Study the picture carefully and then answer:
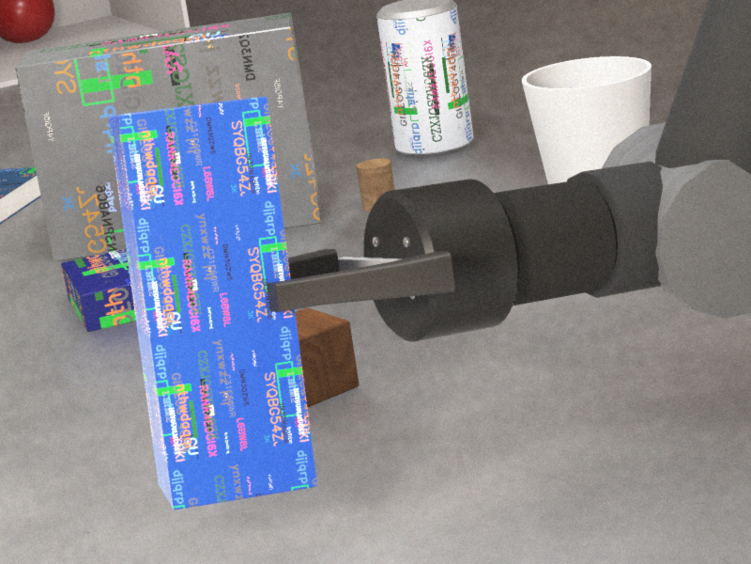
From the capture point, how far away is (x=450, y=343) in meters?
1.219

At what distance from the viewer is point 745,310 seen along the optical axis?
104.0 centimetres

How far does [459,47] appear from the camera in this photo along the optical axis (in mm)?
1630

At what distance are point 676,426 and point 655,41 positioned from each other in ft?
3.080

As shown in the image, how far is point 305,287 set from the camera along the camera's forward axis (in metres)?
0.908

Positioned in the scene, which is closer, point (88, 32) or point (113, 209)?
point (113, 209)

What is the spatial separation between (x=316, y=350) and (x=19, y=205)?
1.935ft

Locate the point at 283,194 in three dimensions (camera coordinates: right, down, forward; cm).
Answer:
(-6.9, -6.6, 149.5)

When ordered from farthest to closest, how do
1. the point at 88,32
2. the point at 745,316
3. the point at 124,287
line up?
1. the point at 88,32
2. the point at 124,287
3. the point at 745,316

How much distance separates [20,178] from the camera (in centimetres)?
168.6

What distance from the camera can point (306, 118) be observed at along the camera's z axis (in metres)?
1.515

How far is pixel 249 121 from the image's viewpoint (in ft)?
2.985

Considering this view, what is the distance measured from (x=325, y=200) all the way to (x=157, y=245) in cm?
66.2

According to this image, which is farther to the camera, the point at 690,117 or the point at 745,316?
the point at 745,316

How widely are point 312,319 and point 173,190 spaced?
10.91 inches

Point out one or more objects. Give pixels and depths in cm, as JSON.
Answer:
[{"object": "cup", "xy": [588, 112], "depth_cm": 135.8}, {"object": "box", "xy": [212, 302], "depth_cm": 91.1}]

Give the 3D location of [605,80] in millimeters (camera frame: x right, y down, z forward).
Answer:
(165, -145, 1432)

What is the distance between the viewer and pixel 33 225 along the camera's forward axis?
1615 mm
